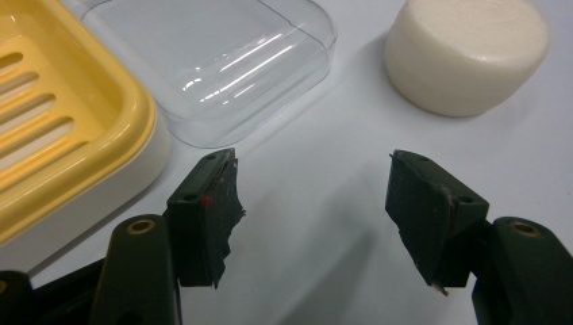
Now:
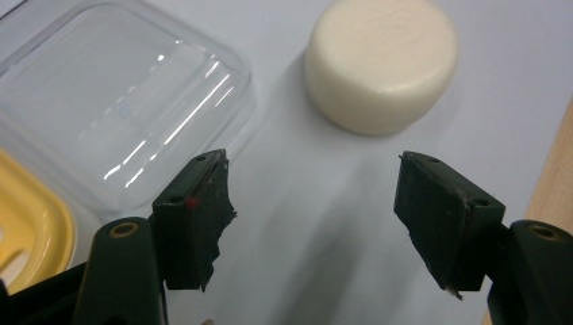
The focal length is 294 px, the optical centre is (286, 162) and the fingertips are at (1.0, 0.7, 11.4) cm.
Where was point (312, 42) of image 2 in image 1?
[405, 9]
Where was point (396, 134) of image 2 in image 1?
[469, 119]
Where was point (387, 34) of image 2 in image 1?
[480, 14]
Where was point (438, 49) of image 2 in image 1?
[530, 34]
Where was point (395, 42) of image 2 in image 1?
[488, 21]
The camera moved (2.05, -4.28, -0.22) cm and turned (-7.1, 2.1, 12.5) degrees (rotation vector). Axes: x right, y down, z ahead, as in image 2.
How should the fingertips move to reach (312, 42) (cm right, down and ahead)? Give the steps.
Match in image 1: (405, 9)
Lens distortion: small
With the camera's turn undone = (405, 9) rotated by (7.1, -2.1, -12.5) degrees = (360, -62)
Shift in y = -62 - 42 = -104 px
Pixels from centre = -62 - 162 = -224 px
Depth = (focal length * move down - pixels from centre * move ahead) / shift = (294 * (-4.28) - (-224) * (-0.22)) / (-104) = (-1258.32 - 49.28) / (-104) = -1307.6 / (-104) = 12.6 cm
Right of the camera = (x - centre x) * depth / focal length = (312 - 286) * 12.6 / 294 = 1.1 cm
Down from the camera = (y - centre y) * depth / focal length = (42 - 162) * 12.6 / 294 = -5.1 cm
Offset = (right, down, depth) - fingertips = (1.1, -5.1, 12.6) - (1.0, 0.7, 11.4) = (0.1, -5.8, 1.2) cm
Between the fingers? no
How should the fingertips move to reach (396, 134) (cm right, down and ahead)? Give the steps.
Match in image 1: (469, 119)
Lens distortion: small
With the camera's turn undone = (469, 119) rotated by (7.1, -2.1, -12.5) degrees = (443, 44)
Shift in y = 44 - 134 = -90 px
Pixels from centre = 44 - 162 = -118 px
Depth = (focal length * move down - pixels from centre * move ahead) / shift = (294 * (-4.28) - (-118) * (-0.22)) / (-90) = (-1258.32 - 25.96) / (-90) = -1284.28 / (-90) = 14.3 cm
Right of the camera = (x - centre x) * depth / focal length = (396 - 286) * 14.3 / 294 = 5.4 cm
Down from the camera = (y - centre y) * depth / focal length = (134 - 162) * 14.3 / 294 = -1.4 cm
Offset = (right, down, depth) - fingertips = (5.4, -1.4, 14.3) - (1.0, 0.7, 11.4) = (4.4, -2.1, 2.9) cm
Between the fingers? no
